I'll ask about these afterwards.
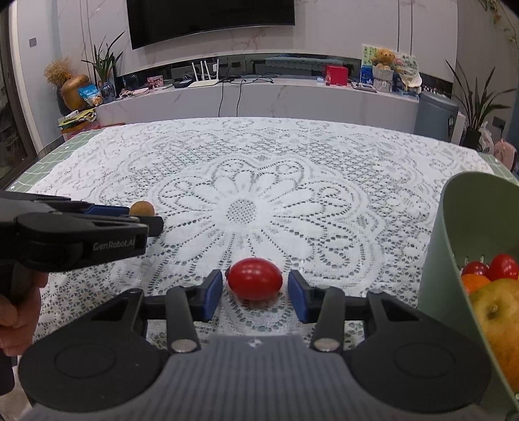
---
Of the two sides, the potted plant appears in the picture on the left.
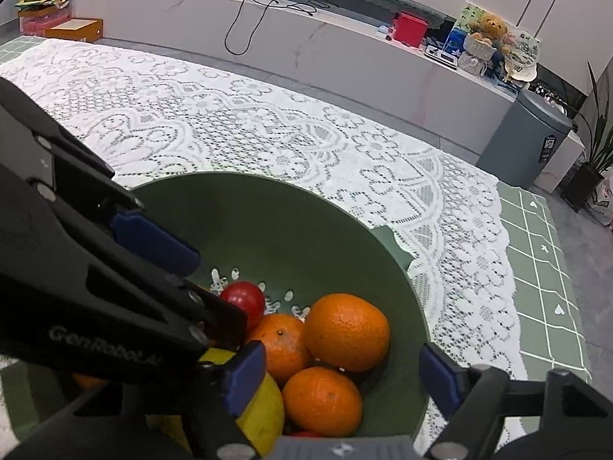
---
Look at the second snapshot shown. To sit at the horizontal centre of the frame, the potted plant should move left.
